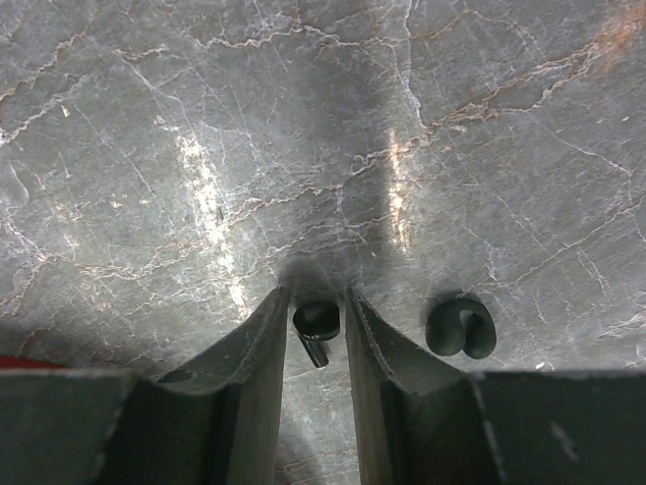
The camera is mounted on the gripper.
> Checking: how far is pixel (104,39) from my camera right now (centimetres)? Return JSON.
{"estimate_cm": 11.9}
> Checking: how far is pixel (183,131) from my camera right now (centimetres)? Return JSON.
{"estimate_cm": 12.9}
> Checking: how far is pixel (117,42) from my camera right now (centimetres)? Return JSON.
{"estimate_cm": 11.9}
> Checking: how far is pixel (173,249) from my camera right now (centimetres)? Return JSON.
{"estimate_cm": 14.6}
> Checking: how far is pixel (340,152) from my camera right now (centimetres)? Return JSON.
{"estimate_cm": 13.1}
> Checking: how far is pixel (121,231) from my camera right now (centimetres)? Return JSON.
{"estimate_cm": 14.3}
